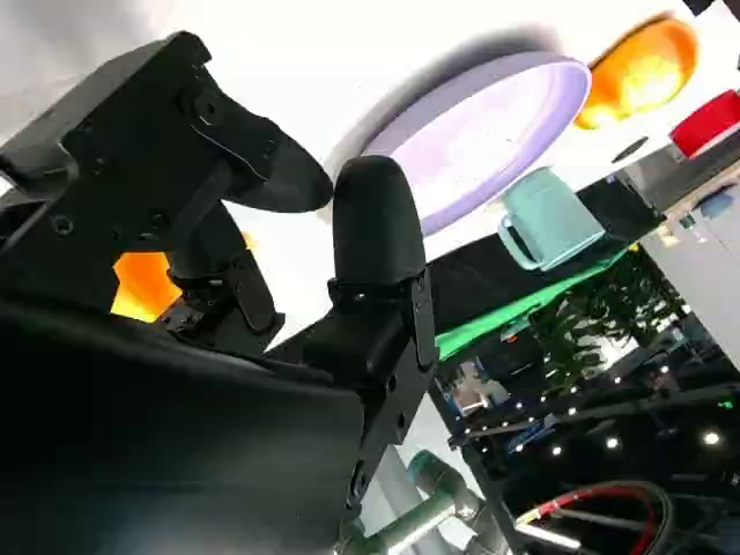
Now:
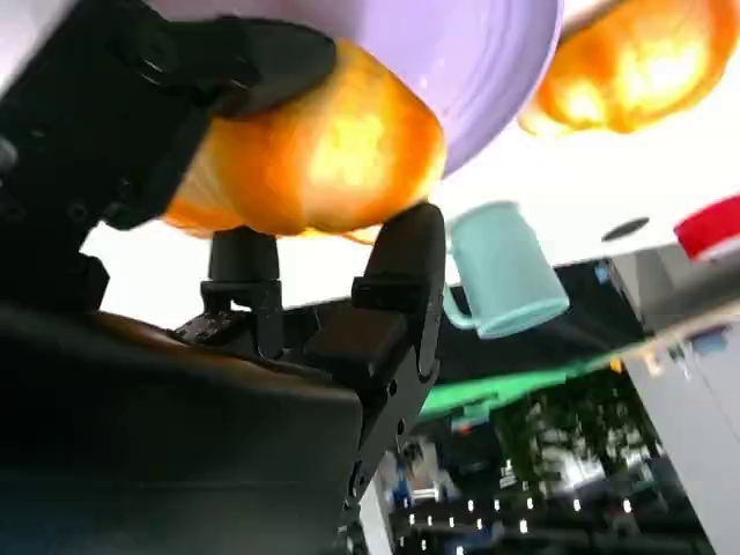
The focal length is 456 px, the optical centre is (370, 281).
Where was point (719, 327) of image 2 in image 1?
[723, 187]
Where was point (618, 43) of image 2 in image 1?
[620, 80]
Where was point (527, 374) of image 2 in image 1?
[562, 281]
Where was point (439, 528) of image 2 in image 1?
[495, 431]
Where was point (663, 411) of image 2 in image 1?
[683, 276]
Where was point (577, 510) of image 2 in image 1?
[618, 383]
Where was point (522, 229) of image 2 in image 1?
[557, 186]
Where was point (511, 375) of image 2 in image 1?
[549, 286]
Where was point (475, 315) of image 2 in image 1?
[539, 260]
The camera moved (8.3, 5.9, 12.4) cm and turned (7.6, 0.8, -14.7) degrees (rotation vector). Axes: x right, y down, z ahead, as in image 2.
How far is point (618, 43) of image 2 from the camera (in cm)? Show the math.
Same point in image 1: (620, 80)
Lens distortion: small
With the camera's turn undone = (620, 80) rotated by (-7.6, -0.8, 14.7) degrees = (636, 214)
Parallax in y = 214 - 43 = 171 px
Pixels from centre = 214 - 281 = -67 px
Depth = (focal length * move down - pixels from centre * move ahead) / parallax = (456 * 5.9 - (-67) * 12.4) / 171 = (2690.4 - (-830.8)) / 171 = 3521.2 / 171 = 20.6 cm
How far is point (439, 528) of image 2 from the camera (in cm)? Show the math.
Same point in image 1: (495, 431)
Lens distortion: small
With the camera's turn undone = (495, 431) rotated by (-7.6, -0.8, 14.7) degrees = (443, 529)
Parallax in x = 443 - 439 = 4 px, too small to triangulate
Estimated depth: about 419.1 cm
